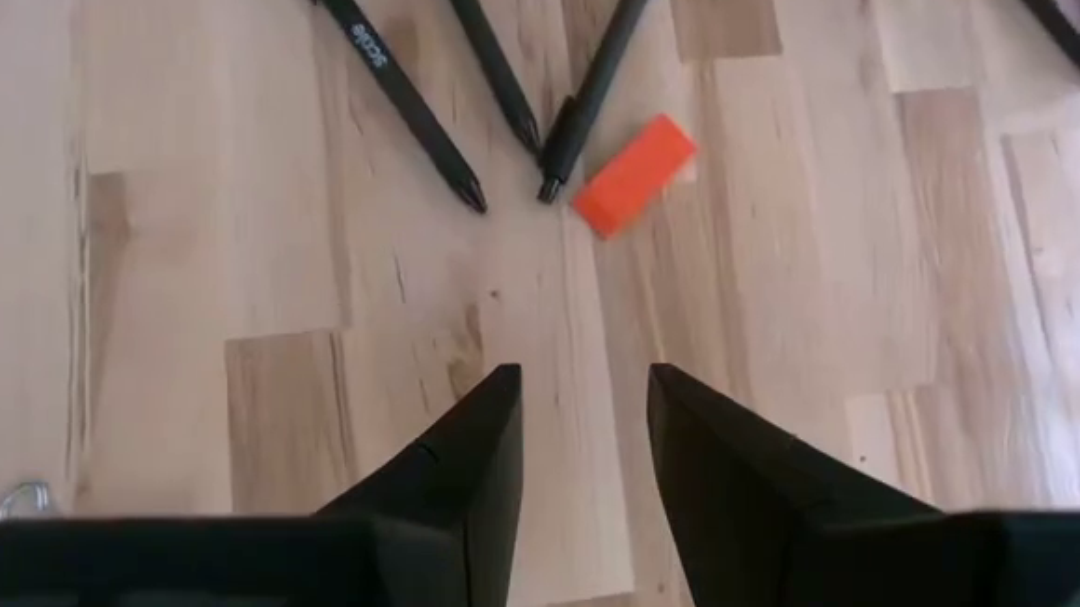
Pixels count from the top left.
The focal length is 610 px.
**Judging by the image, how wide do you think the red eraser is? Reply in plain English.**
To fit around the red eraser, the fingers should spread 2.0 cm.

**how long the red eraser in real life
Reply in plain English.**
The estimate for the length of the red eraser is 5.0 cm.

**How far away from the viewer does the red eraser sit? Reply in plain English.**
The distance from the camera to the red eraser is 22.0 cm.

